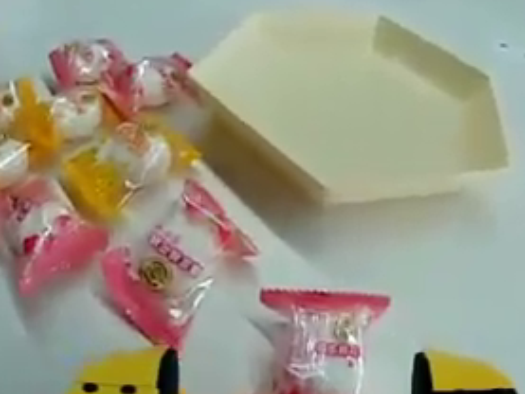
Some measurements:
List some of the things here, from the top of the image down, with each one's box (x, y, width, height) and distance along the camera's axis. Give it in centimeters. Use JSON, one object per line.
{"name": "beige hexagonal tray", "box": [191, 11, 317, 194], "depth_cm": 26.8}
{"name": "pink candy packet", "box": [49, 38, 78, 53], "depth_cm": 24.1}
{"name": "pink candy packet", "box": [104, 53, 91, 64], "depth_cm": 23.7}
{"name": "yellow candy packet", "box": [11, 87, 108, 80], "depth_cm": 20.6}
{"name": "yellow candy packet", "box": [61, 117, 138, 105], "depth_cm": 18.5}
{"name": "pink candy packet", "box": [100, 180, 158, 170], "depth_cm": 14.7}

